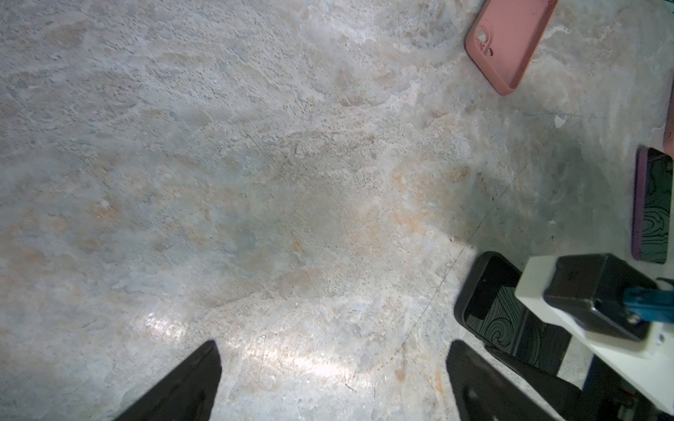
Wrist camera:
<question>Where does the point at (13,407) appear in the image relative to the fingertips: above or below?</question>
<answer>Below.</answer>
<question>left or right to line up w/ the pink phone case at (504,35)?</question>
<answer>Right.</answer>
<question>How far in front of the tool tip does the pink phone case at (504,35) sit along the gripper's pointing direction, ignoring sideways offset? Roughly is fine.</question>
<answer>24 centimetres.</answer>
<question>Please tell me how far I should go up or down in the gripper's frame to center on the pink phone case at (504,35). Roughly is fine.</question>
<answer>Up 14 centimetres.</answer>
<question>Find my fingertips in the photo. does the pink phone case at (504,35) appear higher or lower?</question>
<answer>Higher.</answer>
